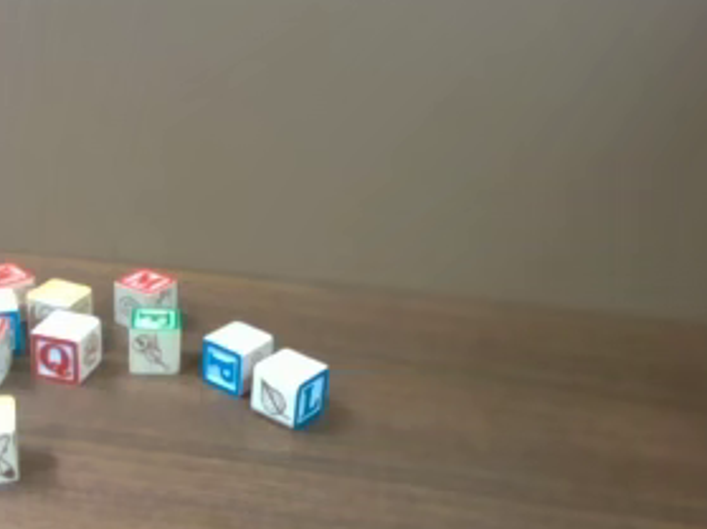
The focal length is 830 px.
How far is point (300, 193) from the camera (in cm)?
61.6
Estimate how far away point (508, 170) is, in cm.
60.3
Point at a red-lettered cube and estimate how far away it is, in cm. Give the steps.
Location: (67, 337)
Opposite edges: (65, 312), (65, 383)
Size in the image = 383 - 312 = 71 px
Real size ≈ 4.1 cm
Distance = focal length * real size / size in the image = 830 * 4.1 / 71 = 47.9 cm
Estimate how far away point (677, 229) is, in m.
0.618
